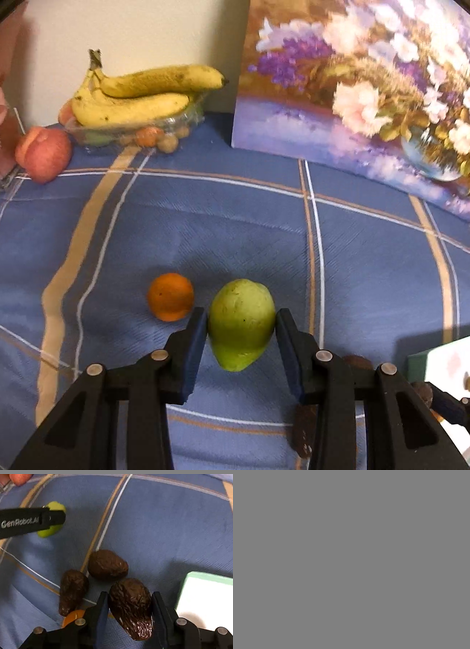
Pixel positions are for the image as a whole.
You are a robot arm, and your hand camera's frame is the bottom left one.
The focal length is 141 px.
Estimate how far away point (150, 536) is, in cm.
17.4
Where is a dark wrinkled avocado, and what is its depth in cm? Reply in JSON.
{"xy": [130, 603], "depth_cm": 10.4}
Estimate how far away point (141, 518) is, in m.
0.186
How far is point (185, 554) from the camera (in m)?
0.160
